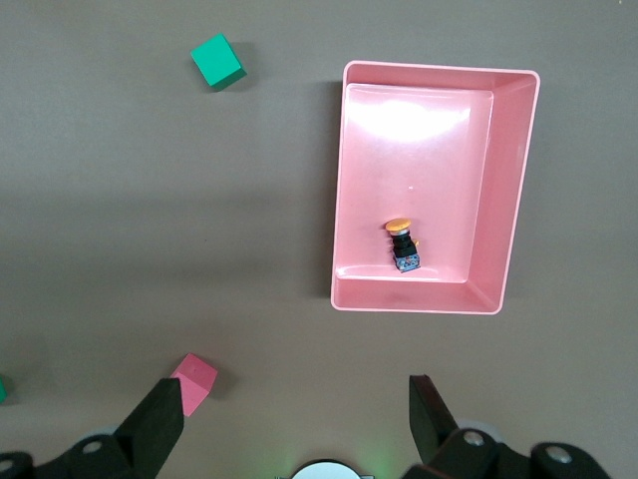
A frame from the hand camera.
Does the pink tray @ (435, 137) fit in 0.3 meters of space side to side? Yes
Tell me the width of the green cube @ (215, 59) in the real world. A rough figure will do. 0.05 meters
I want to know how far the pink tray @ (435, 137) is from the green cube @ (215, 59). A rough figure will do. 0.33 meters
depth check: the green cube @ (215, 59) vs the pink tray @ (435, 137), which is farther The pink tray
